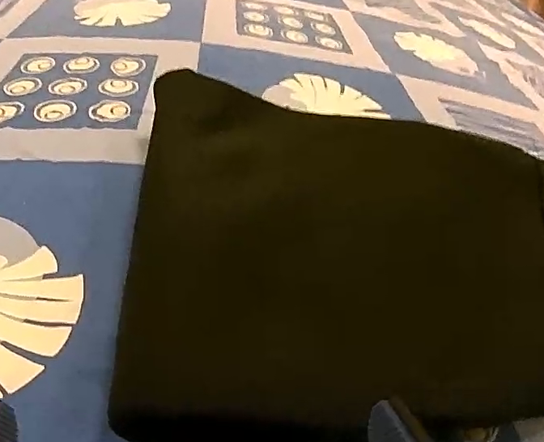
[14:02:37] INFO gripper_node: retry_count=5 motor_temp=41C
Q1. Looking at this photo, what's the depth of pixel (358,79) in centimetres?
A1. Maybe 51.0 cm.

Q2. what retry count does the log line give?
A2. 5

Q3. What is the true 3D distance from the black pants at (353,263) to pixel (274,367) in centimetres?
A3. My estimate is 6.5 cm.

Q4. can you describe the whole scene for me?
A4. a dark, folded piece of fabric lies flat on a patterned cloth. the cloth is blue with pale borders and has cream shell or leaf-like shapes and grids of small round motifs. bits of what look like gripper tips show along the bottom edge.

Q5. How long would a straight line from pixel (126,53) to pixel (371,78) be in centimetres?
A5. Estimated: 25.9 cm.

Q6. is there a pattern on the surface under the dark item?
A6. yes, there is

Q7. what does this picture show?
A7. it shows a dark folded cloth-like item lying on a blue and cream patterned cover.

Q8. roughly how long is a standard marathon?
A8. about 42 km, or 26 miles

